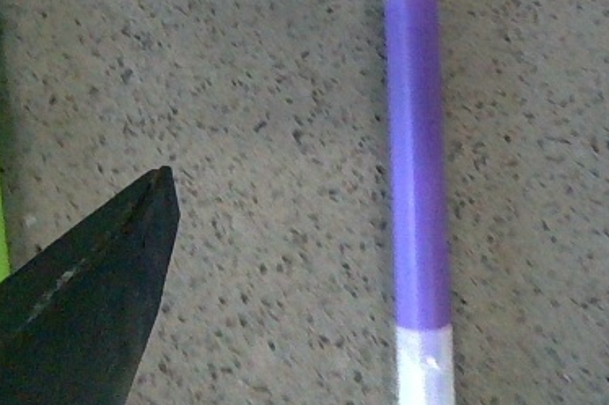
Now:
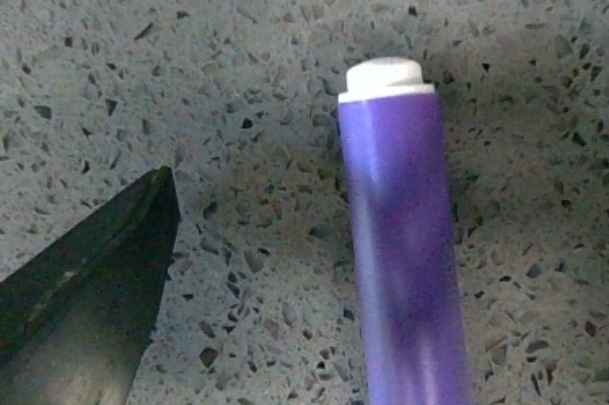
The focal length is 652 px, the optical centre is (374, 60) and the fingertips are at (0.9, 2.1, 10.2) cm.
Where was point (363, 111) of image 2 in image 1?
[400, 0]
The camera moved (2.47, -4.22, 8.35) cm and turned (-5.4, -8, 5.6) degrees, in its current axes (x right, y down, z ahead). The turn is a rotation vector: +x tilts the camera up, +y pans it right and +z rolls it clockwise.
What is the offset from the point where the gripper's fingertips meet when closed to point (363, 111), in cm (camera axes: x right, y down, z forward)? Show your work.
In image 1: (400, 0)
Lens distortion: small
Corrected for the turn = (400, 0) rotated by (5.4, 8, -5.6) degrees = (484, -71)
Disparity in y = -71 - 111 = -182 px
Pixels from centre = -71 - 60 = -131 px
Depth = (focal length * move down - pixels from centre * move ahead) / disparity = (652 * (-4.22) - (-131) * 8.35) / (-182) = (-2751.44 - (-1093.85)) / (-182) = -1657.59 / (-182) = 9.1 cm
Right of the camera = (x - centre x) * depth / focal length = (363 - 374) * 9.1 / 652 = -0.2 cm
Down from the camera = (y - centre y) * depth / focal length = (111 - 60) * 9.1 / 652 = 0.7 cm
From the fingertips = (right, down, depth) - fingertips = (-0.2, 0.7, 9.1) - (0.9, 2.1, 10.2) = (-1.1, -1.4, -1.1) cm
Is that point where the fingertips would close? maybe
